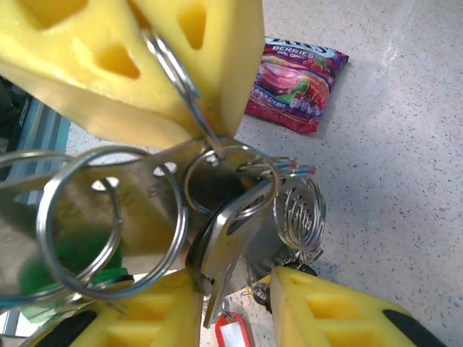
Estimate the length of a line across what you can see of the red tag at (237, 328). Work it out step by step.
Real size ≈ 2.6 cm
Edge pixels: (214, 328), (250, 328)
Apparent size = 250 - 214 = 36 px
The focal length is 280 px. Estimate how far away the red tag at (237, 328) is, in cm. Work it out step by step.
Distance from the camera = focal length × real size / apparent size = 280 × 2.6 / 36 = 20.2 cm
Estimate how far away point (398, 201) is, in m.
0.27
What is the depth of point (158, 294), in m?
0.07
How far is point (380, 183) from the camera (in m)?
0.28
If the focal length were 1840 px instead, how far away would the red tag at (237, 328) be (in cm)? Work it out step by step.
Distance from the camera = focal length × real size / apparent size = 1840 × 2.6 / 36 = 132.9 cm
